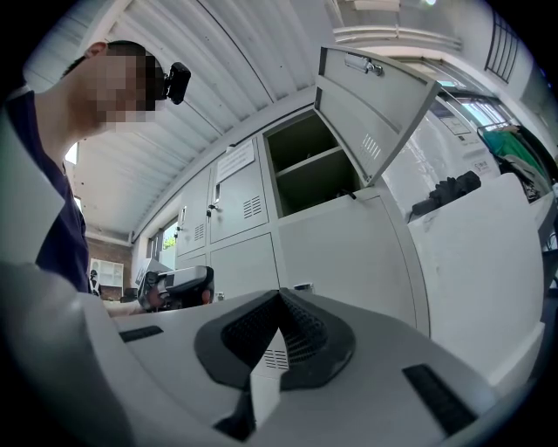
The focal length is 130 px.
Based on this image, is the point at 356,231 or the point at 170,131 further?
the point at 170,131

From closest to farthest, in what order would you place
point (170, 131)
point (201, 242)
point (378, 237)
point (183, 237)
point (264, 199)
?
1. point (378, 237)
2. point (264, 199)
3. point (201, 242)
4. point (183, 237)
5. point (170, 131)

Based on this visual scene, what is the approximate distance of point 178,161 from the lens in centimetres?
151.5

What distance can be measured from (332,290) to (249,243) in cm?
25.4

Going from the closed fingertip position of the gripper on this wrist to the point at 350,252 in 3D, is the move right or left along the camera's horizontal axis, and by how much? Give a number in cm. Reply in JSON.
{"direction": "right", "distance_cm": 15.5}

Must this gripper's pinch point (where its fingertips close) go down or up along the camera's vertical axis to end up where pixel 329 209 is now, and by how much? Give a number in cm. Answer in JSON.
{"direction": "up", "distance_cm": 8.6}

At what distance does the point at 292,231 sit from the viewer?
0.32m

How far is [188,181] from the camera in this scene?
169.3 cm

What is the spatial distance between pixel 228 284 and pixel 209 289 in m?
0.23

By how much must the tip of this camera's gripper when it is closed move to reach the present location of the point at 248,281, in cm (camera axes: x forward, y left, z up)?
(24.3, 8.2, -11.3)

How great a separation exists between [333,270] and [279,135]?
57.3cm

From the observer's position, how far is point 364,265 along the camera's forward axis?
9.25 inches

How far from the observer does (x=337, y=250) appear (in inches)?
10.49

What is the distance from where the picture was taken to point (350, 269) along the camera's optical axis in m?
0.24

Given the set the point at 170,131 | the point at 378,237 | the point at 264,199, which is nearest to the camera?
the point at 378,237

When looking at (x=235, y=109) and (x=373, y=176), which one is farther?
(x=235, y=109)

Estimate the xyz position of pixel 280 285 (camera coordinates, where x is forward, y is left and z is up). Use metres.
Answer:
(0.309, 0.000, -0.154)

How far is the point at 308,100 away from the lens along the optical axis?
1.05 meters

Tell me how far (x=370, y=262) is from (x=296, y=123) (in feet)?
1.90

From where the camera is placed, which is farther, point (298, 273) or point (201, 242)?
point (201, 242)

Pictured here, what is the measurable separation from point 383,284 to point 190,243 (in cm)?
69.0

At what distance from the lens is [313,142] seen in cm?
59.2

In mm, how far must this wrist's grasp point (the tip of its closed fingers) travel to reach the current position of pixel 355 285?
215

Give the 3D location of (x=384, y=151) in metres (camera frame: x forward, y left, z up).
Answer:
(0.208, -0.211, 0.145)

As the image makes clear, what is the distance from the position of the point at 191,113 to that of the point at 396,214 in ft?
6.12

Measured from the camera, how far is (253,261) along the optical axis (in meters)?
0.36

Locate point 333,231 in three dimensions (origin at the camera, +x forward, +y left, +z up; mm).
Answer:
(282, -119, -20)
